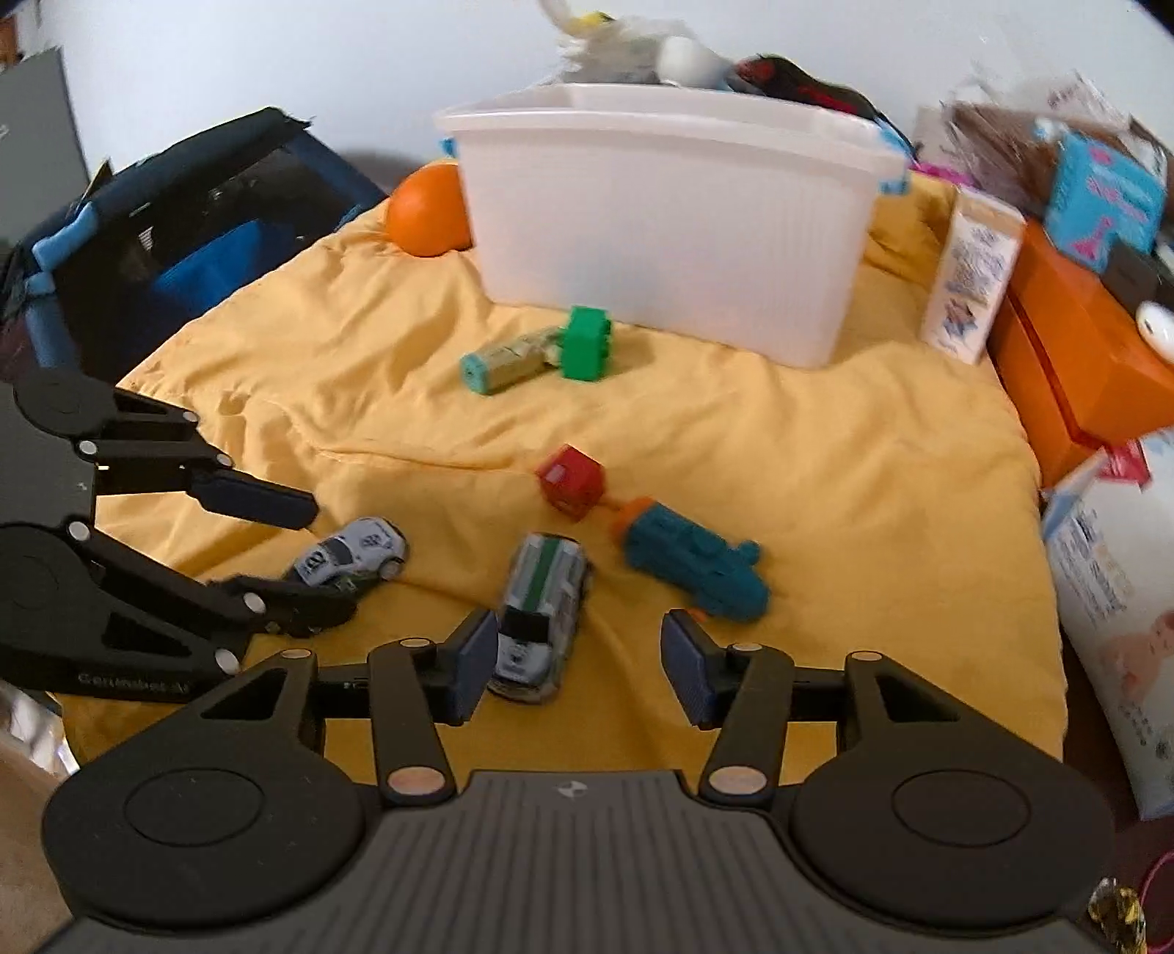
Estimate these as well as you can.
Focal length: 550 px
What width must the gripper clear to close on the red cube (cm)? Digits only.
2.6
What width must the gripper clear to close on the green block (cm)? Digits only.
2.5
